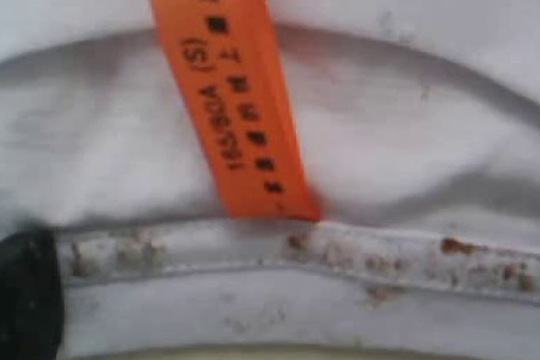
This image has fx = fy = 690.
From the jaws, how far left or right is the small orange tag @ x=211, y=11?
0.6 inches left.
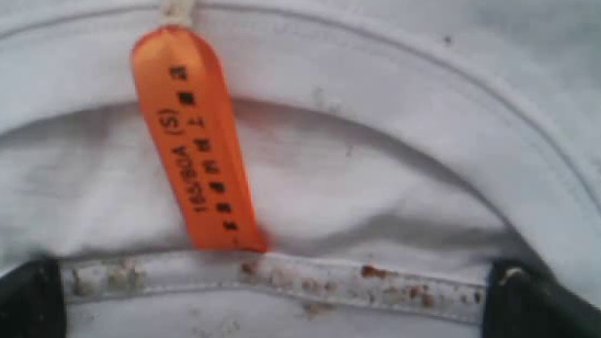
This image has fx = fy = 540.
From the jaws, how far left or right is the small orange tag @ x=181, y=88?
0.6 inches left.
